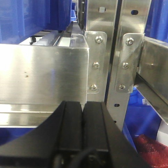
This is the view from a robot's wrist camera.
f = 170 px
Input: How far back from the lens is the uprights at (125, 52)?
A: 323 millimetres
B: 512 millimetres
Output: A
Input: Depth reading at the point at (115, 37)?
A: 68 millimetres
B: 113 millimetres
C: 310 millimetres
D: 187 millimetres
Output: C
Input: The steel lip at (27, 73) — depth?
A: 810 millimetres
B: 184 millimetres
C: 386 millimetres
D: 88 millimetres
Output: B
